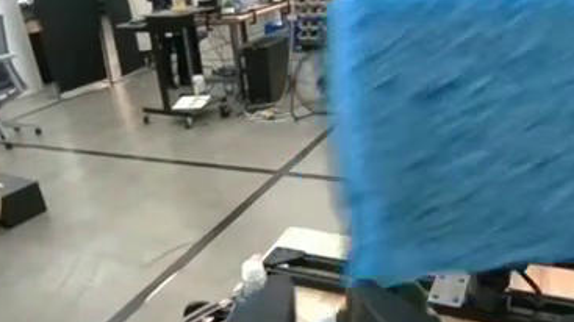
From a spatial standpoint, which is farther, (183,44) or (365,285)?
(183,44)

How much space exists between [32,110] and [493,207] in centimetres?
570.7

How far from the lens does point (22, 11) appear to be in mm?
5112

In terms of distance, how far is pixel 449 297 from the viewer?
0.764 m

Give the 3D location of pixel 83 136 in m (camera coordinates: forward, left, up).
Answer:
(4.467, 1.789, 0.207)

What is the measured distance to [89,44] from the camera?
210.20 inches

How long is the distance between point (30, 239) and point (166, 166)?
43.29 inches

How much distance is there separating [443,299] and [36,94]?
574.7cm

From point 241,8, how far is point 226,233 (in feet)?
8.937

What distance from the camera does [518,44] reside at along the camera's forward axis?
0.360 feet

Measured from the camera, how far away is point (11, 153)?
4195 millimetres

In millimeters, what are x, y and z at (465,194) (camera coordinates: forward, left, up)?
(116, -41, -8)

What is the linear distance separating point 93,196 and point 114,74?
2609 millimetres

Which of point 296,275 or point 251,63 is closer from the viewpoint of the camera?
point 296,275

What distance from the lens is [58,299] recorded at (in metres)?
2.328

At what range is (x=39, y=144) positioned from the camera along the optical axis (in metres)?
4.389

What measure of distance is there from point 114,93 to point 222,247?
3.550 meters

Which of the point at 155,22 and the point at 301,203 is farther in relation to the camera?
the point at 155,22

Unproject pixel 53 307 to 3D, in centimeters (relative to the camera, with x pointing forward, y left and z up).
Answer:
(226.7, 107.9, -67.5)

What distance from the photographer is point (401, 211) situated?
0.117 metres

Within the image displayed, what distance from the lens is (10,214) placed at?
10.024 ft

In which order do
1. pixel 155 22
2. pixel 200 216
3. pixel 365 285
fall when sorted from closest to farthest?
pixel 365 285 → pixel 200 216 → pixel 155 22

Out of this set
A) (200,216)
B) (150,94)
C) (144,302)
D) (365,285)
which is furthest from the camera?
(150,94)
